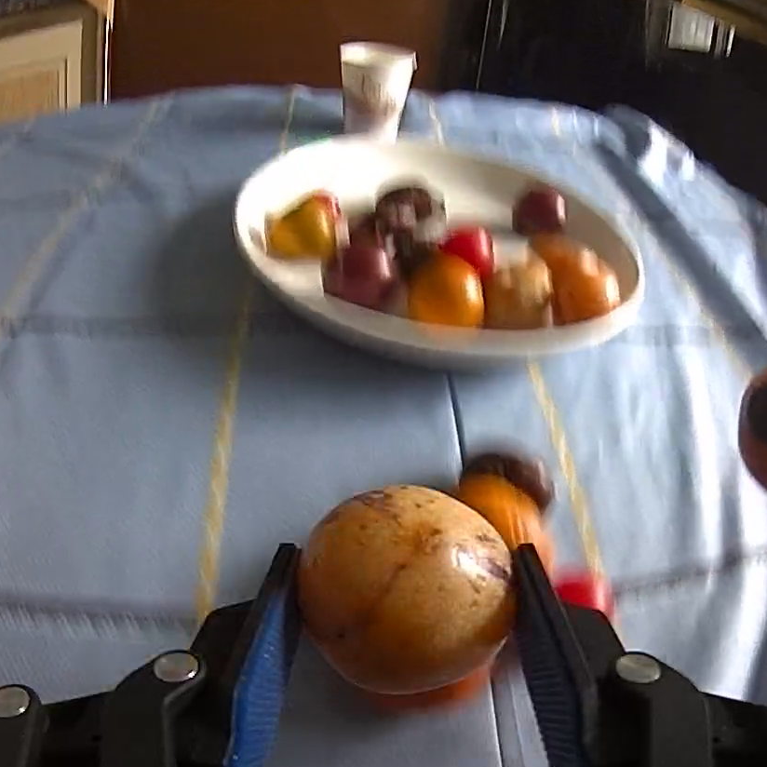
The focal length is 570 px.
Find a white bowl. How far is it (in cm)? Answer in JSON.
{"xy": [354, 168], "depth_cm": 39.9}
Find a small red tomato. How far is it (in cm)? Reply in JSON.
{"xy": [472, 244], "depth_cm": 29.1}
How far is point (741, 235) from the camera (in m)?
0.476
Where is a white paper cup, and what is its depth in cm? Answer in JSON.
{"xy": [374, 72], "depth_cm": 45.5}
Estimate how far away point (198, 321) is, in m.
0.297
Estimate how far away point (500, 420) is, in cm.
27.6
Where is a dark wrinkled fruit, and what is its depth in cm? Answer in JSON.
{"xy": [524, 471], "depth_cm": 21.6}
